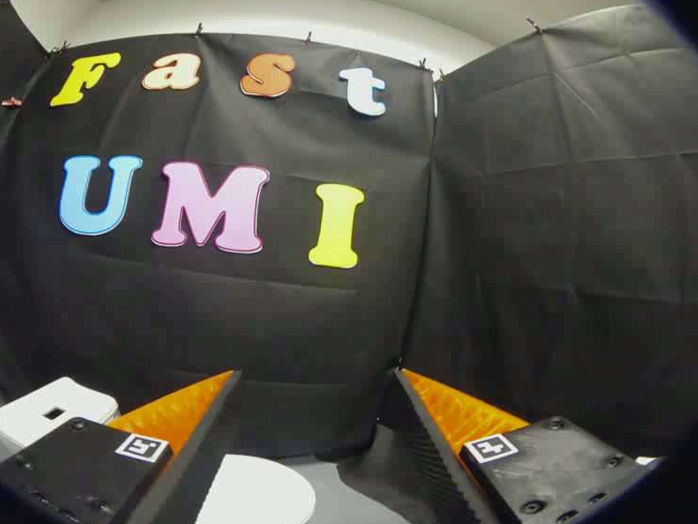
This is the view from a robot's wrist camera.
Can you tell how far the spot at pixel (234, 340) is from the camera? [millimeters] ~877 millimeters
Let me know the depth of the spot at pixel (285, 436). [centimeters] ~93.2 centimeters
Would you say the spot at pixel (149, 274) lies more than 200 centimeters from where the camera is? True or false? False
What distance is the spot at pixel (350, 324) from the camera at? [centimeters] ~101.2 centimeters
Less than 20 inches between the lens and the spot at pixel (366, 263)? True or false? False
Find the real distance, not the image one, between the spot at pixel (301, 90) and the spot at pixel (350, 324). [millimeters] ~994 millimeters
